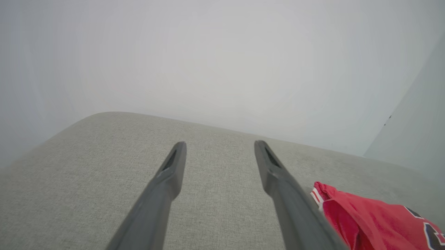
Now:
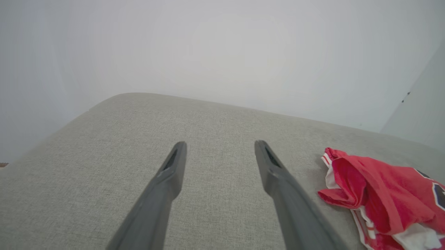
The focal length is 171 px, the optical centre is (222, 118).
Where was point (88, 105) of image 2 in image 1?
[61, 121]
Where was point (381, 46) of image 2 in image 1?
[363, 70]
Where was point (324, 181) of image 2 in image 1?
hidden
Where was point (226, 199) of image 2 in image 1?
out of view
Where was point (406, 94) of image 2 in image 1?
[387, 115]
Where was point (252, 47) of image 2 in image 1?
[239, 66]
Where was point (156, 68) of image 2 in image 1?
[137, 84]
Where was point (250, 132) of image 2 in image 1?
[236, 162]
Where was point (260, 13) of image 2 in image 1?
[247, 34]
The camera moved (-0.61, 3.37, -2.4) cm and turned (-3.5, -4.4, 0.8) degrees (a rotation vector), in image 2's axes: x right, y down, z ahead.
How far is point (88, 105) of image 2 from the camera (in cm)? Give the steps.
In image 1: (61, 121)
Lens distortion: too large to triangulate
Estimated depth ≈ 68.0 cm
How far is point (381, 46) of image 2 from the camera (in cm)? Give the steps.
In image 1: (363, 70)
Lens distortion: too large to triangulate
Estimated depth ≈ 56.0 cm
